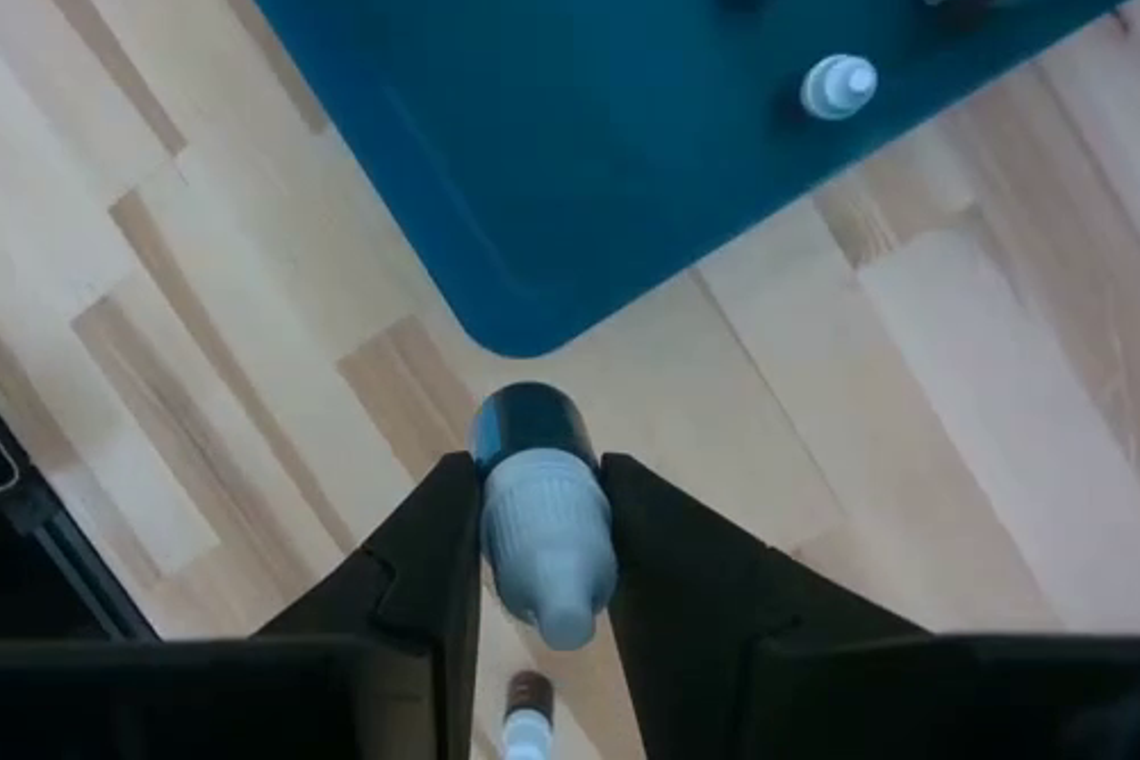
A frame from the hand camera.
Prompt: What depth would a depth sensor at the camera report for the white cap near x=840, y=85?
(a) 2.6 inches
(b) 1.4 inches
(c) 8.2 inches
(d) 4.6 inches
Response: c

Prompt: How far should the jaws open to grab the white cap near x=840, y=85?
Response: 0.8 inches

